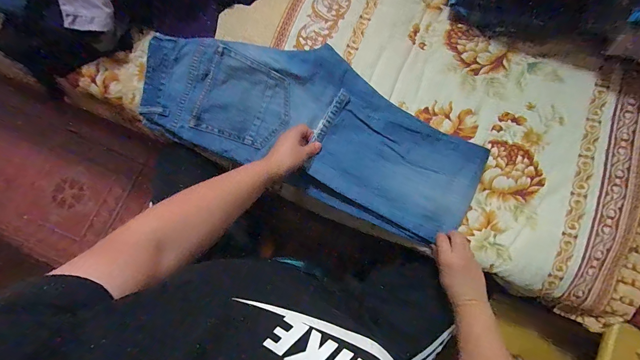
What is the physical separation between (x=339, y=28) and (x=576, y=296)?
0.638 m

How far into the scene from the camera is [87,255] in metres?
0.268

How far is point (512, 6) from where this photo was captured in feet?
1.903

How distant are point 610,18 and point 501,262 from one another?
47.5 centimetres

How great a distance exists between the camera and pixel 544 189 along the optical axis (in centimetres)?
52.8

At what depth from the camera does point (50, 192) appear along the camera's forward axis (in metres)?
1.012

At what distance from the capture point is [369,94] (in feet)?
1.820

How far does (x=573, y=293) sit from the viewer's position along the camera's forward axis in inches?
20.05

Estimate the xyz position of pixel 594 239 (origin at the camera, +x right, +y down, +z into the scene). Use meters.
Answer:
(0.450, 0.097, 0.498)

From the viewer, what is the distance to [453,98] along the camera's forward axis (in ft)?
1.892

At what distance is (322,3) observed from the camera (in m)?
0.616

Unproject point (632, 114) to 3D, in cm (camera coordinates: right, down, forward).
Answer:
(55.9, -11.8, 54.4)

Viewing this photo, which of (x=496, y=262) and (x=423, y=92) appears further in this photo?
(x=423, y=92)

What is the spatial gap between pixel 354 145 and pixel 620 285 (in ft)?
1.632

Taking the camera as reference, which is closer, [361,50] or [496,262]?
[496,262]

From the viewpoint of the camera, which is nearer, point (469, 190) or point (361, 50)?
point (469, 190)

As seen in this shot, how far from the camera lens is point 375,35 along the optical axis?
607mm

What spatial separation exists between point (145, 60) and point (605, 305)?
3.011ft

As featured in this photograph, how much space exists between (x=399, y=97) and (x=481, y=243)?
301 millimetres

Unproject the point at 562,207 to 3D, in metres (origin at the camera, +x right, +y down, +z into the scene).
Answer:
(0.410, 0.046, 0.514)

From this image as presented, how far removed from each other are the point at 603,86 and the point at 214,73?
71.5 cm
